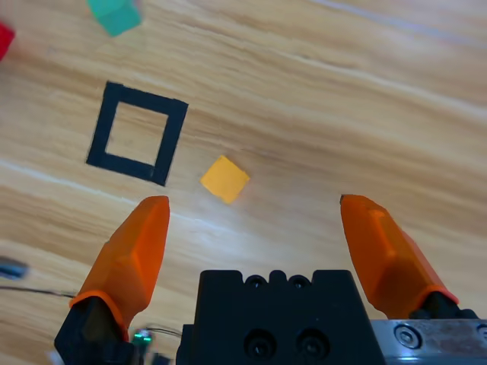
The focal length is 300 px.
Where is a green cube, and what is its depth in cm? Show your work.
Location: (117, 15)
Edge pixels: (96, 18), (141, 18)
Size in the image = 141 − 96 = 45 px
Physical size ≈ 4.9 cm
Depth = focal length × physical size / size in the image = 300 × 4.9 / 45 = 32.7 cm
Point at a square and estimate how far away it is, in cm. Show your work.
Location: (116, 93)
Edge pixels: (124, 174), (147, 92)
Size in the image = √((147 − 124)² + (174 − 92)²) = 85 px
Physical size ≈ 10.0 cm
Depth = focal length × physical size / size in the image = 300 × 10.0 / 85 = 35.3 cm
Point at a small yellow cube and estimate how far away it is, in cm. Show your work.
Location: (225, 180)
Edge pixels: (210, 168), (240, 192)
Size in the image = √((240 − 210)² + (192 − 168)²) = 38 px
Physical size ≈ 4.2 cm
Depth = focal length × physical size / size in the image = 300 × 4.2 / 38 = 33.2 cm
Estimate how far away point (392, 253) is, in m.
0.101
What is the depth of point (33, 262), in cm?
36.6
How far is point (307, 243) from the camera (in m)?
0.354
